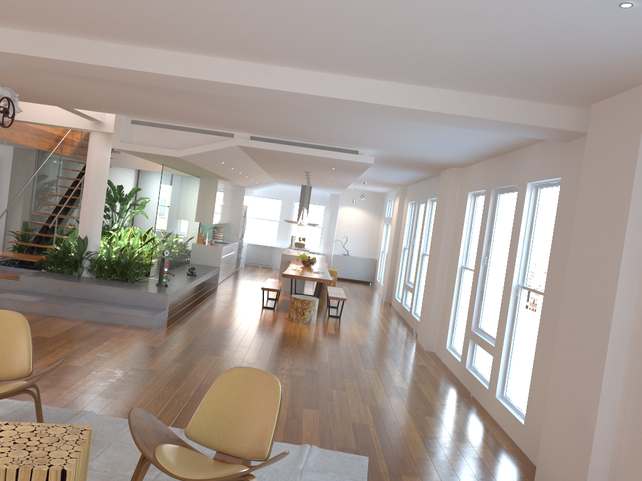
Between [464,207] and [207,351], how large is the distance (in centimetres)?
387

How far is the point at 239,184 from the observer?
1327cm

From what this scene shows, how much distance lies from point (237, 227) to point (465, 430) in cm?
1044

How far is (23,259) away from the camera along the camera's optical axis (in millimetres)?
8352

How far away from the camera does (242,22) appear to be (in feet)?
10.7

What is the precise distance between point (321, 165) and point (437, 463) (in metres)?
5.15

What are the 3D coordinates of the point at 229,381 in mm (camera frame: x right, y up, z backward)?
(-568, -875, -3439)

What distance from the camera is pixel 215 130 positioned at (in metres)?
7.38

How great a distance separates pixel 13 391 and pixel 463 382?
15.7 feet

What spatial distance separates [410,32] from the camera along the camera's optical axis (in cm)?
305

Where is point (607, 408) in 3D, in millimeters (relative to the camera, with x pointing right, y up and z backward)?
(1755, -1032, -3409)

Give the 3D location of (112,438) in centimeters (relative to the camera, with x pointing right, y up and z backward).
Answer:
(-145, -138, -388)

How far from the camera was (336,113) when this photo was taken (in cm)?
516

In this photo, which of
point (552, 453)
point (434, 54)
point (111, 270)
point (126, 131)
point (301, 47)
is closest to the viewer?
point (434, 54)

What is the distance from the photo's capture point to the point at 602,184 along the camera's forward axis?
3717mm

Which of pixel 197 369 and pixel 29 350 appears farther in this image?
pixel 197 369

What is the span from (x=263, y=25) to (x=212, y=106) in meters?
2.55

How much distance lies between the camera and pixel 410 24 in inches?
115

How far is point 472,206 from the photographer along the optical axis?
7.45 metres

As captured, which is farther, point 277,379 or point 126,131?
point 126,131

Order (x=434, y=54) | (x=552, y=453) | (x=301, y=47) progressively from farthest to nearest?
(x=552, y=453) > (x=301, y=47) > (x=434, y=54)

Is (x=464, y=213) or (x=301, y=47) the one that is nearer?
(x=301, y=47)

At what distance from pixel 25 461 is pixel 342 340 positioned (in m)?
5.97
